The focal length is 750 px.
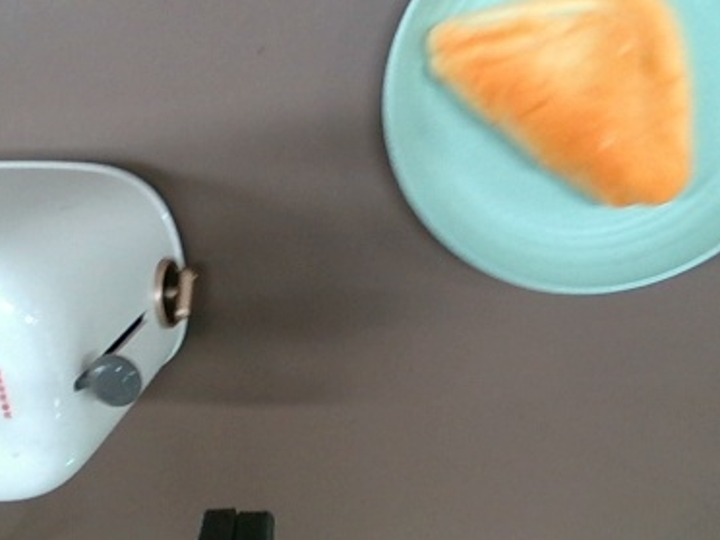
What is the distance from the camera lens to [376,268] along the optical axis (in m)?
0.44

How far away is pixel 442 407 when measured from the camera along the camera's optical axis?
46.7 centimetres

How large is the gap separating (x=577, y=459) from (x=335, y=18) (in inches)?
11.76

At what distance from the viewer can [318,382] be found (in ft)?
1.54

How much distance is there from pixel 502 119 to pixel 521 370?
15.8 centimetres

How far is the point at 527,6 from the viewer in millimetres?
359

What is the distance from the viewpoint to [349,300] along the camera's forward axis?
0.45 metres

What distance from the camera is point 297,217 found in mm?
431

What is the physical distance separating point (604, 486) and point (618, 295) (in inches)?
5.12

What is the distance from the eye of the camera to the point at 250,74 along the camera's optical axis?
1.321ft

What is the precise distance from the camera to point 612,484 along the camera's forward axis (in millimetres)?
474

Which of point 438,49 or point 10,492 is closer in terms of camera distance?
point 10,492

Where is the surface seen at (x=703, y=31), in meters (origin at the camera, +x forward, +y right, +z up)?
(0.369, 0.162, 0.113)

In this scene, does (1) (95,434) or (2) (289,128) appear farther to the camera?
(2) (289,128)

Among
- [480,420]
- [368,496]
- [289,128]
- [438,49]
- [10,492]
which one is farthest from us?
[368,496]

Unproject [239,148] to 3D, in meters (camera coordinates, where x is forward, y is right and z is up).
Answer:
(0.419, -0.069, 0.069)

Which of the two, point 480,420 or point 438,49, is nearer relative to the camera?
point 438,49

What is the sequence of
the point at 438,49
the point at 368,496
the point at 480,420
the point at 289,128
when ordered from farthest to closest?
the point at 368,496
the point at 480,420
the point at 289,128
the point at 438,49

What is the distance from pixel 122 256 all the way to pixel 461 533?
29.1cm

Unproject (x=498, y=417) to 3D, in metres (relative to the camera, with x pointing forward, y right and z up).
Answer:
(0.465, 0.084, -0.090)

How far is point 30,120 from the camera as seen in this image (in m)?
0.42

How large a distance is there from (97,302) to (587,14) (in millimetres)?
263

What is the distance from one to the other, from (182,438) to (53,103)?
0.23 metres
